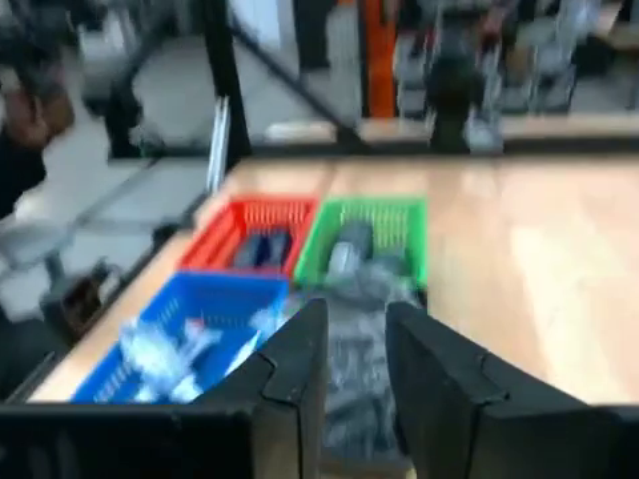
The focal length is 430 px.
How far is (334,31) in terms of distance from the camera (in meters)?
2.689

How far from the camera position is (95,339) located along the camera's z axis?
1.372 feet

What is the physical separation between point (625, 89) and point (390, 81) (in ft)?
6.795

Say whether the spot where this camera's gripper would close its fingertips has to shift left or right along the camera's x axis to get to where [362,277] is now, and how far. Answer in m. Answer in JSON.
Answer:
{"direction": "right", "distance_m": 0.026}

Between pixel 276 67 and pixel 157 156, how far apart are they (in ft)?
0.998

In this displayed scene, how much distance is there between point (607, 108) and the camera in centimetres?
299.5

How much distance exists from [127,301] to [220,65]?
1.351ft

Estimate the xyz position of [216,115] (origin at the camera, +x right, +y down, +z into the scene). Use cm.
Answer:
(-17.4, -20.9, 71.9)

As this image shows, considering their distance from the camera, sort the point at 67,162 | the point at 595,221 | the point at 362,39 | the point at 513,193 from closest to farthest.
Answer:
the point at 595,221 → the point at 513,193 → the point at 362,39 → the point at 67,162

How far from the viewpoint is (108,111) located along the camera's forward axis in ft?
2.541

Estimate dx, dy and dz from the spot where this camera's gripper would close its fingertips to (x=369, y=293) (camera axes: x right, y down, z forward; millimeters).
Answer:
(29, 22, 217)

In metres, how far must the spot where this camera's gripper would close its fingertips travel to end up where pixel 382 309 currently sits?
0.209

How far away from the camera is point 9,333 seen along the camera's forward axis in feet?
2.202

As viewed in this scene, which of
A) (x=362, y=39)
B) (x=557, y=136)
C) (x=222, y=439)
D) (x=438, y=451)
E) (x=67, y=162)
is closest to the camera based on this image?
(x=222, y=439)

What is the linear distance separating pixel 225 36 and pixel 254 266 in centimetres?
40.3

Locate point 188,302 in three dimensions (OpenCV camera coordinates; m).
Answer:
(-0.124, 0.060, 0.403)

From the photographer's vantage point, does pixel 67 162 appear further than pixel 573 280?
Yes

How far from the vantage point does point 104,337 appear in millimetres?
421

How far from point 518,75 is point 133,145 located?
6.271 feet

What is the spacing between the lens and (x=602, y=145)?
0.647 meters

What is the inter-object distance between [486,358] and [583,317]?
1.246 feet

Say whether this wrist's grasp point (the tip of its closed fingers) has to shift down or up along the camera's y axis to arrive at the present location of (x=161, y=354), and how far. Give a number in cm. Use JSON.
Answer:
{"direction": "down", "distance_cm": 6.9}

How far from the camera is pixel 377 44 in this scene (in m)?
2.457

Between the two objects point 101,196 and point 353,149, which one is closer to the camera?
point 353,149

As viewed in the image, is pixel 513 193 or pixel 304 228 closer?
pixel 304 228

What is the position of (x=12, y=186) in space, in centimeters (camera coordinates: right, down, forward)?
(-46.6, -8.0, 63.9)

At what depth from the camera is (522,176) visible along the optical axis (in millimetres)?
626
